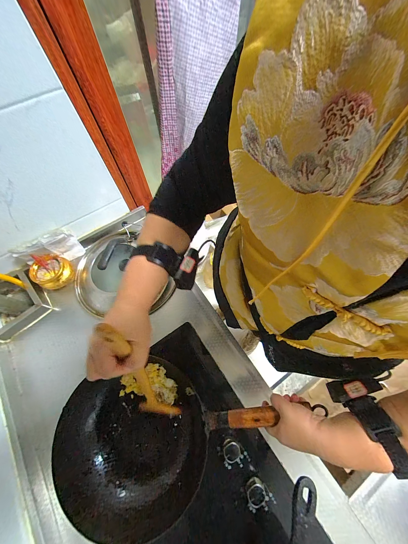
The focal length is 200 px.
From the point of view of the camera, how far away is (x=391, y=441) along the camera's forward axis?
0.249 meters

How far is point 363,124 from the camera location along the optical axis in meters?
0.117

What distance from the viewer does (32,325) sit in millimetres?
615

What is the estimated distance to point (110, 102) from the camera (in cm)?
59.2

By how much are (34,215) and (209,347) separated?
0.914m

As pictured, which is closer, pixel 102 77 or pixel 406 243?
pixel 406 243

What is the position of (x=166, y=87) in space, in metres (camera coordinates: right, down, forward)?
(-0.112, -0.550, 0.584)

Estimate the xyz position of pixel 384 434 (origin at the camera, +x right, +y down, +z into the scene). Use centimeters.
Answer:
(23.5, 21.1, 25.5)

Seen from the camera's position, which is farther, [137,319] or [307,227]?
[137,319]

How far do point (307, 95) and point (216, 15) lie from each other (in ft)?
2.177

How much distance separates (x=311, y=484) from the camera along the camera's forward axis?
14.29 inches

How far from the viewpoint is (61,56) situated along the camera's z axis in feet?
1.471

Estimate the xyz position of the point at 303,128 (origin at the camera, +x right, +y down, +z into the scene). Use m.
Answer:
(0.068, -0.099, 0.135)

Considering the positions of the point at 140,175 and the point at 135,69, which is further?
the point at 135,69

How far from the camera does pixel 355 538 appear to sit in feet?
1.442

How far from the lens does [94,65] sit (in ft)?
1.638

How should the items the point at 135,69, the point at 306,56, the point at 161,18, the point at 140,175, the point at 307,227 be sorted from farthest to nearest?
the point at 135,69
the point at 140,175
the point at 161,18
the point at 307,227
the point at 306,56

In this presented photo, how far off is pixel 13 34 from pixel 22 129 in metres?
0.139

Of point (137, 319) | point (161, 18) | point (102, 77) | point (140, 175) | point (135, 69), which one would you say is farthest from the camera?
point (135, 69)

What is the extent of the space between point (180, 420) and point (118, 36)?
222.6 centimetres

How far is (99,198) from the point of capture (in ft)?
2.050

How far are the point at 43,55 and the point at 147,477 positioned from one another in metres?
0.824

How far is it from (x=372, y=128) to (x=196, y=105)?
2.374 feet
